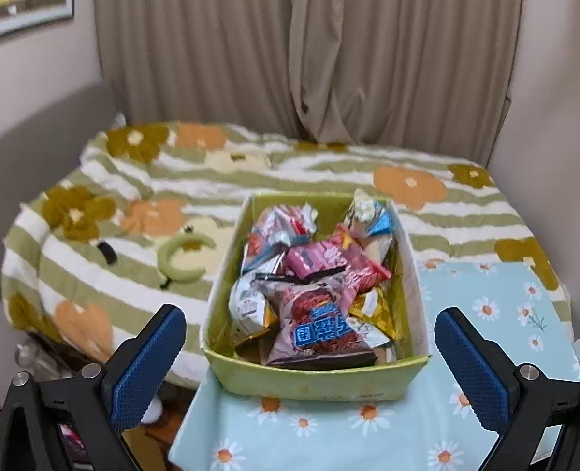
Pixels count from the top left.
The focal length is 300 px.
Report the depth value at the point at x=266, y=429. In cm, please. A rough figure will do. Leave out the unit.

33

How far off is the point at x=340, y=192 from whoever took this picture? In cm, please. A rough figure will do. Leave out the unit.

106

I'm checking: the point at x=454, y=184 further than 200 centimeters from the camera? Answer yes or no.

no

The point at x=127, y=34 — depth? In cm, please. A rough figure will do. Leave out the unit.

108

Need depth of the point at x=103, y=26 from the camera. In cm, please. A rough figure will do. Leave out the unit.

103

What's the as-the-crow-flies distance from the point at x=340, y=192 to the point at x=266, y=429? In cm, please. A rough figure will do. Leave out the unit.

87

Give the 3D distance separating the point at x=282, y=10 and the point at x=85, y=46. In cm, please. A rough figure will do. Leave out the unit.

103

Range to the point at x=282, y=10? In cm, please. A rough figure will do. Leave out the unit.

106

